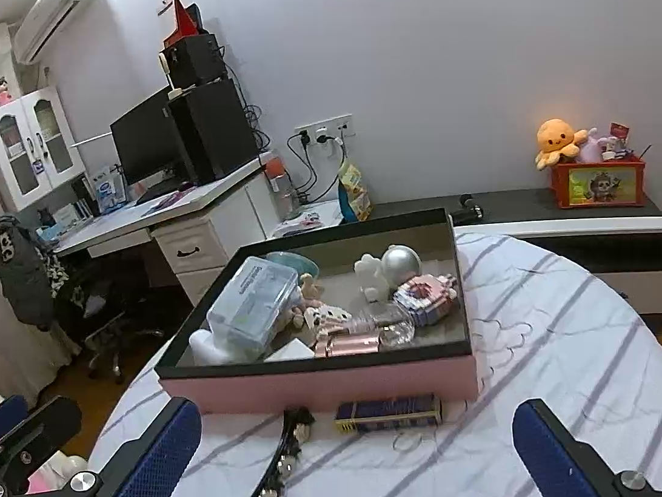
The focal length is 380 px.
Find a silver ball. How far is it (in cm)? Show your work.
Location: (399, 262)
Opposite edges: (390, 245), (408, 279)
Size in pixels = sqrt((408 - 390)^2 + (279 - 245)^2) = 38 px
True size: about 4.0 cm
Depth = focal length * true size / size in pixels = 380 * 4.0 / 38 = 40.0 cm
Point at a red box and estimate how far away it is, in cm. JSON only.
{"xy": [611, 182], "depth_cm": 96.4}
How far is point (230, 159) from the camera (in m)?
1.306
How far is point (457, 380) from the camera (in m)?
0.251
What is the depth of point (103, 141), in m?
1.744
